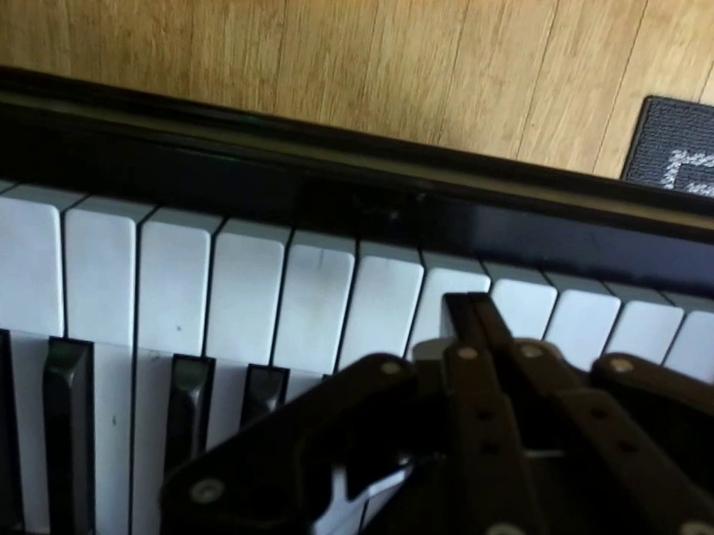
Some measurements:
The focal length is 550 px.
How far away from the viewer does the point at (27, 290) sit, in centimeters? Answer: Close to 18.5 cm.
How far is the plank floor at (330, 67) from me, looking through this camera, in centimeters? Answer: Roughly 85.8 cm.
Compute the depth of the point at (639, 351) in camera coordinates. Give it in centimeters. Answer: 19.5 cm or so.
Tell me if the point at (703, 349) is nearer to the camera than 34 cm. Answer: yes
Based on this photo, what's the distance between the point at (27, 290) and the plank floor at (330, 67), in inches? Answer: I'd say 29.5 in.
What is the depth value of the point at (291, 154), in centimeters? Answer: 19.6 cm, roughly.
